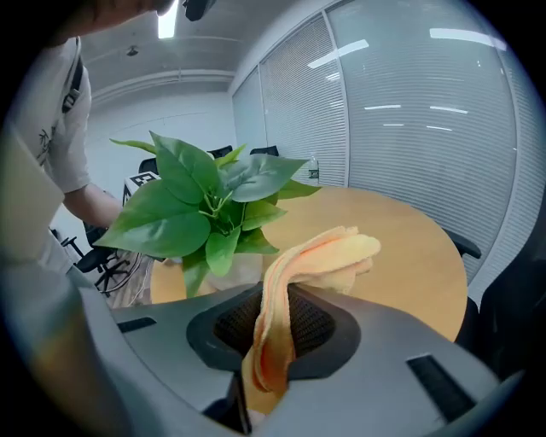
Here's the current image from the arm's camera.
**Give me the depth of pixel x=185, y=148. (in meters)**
0.10

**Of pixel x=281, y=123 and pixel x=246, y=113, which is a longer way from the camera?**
pixel x=246, y=113

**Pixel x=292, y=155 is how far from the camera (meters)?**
1.28

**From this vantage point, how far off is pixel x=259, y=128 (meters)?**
1.58

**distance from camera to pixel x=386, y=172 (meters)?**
0.64

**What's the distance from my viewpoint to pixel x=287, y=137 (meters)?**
1.25

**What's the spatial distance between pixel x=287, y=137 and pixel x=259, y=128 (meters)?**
0.61

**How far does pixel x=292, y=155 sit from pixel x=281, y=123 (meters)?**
0.40

